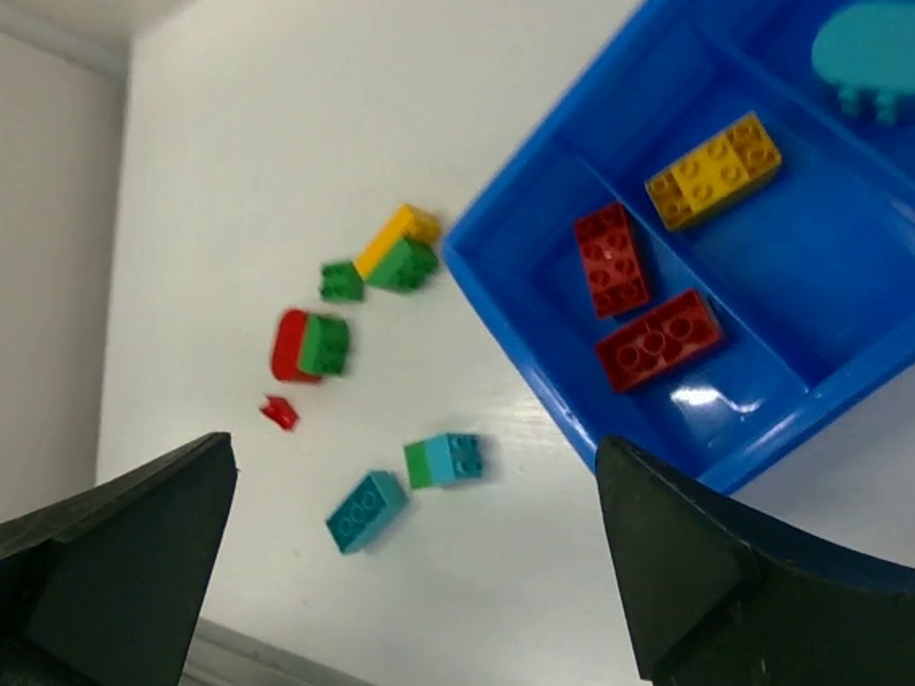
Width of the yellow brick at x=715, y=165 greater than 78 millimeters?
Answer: No.
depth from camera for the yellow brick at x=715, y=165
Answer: 0.333 meters.
